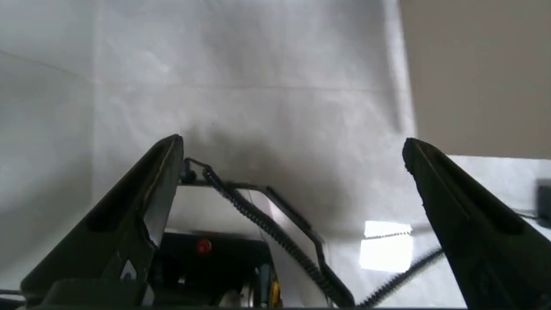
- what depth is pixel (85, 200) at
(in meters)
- Estimated at 0.861 meters.
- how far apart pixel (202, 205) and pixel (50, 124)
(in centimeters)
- Around 49.8 centimeters.
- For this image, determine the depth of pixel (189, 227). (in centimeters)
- The depth is 55.4 centimeters.
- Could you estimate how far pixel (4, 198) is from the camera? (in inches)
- Maybe 25.2 inches.
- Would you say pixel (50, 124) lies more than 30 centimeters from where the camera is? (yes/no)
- yes
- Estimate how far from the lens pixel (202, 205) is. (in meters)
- The depth is 0.552 meters.
